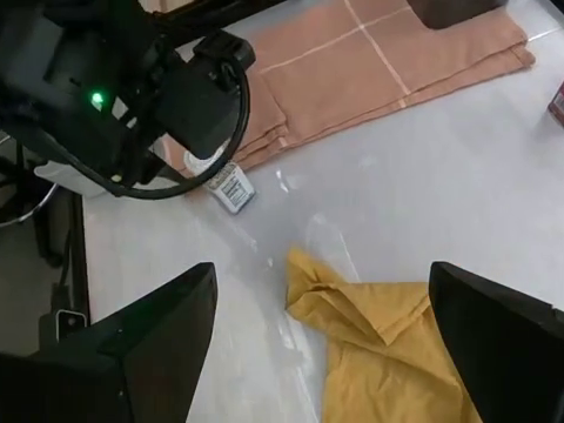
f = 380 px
The point at <31, 287> lies at roughly 60.5 inches from the camera.
The additional distance from the camera to the point at <176, 219>, beyond the point at <562, 263>, is 5.4 inches.
Straight-line distance, the point at <31, 287> to the point at <301, 255>: 60.3 inches.
Of the point at <358, 303> and the point at <246, 29>, the more remote from the camera is the point at <246, 29>.
Looking through the camera, the point at <301, 255> is about 16.8 inches away.
The Euclidean distance from the point at <176, 219> to the point at <443, 194> measures 13.4 inches.
Seen from the camera, the point at <443, 194> lies at a depth of 17.4 inches.
The straight-line distance between the point at <246, 29> and the point at <562, 263> is 22.0 inches.
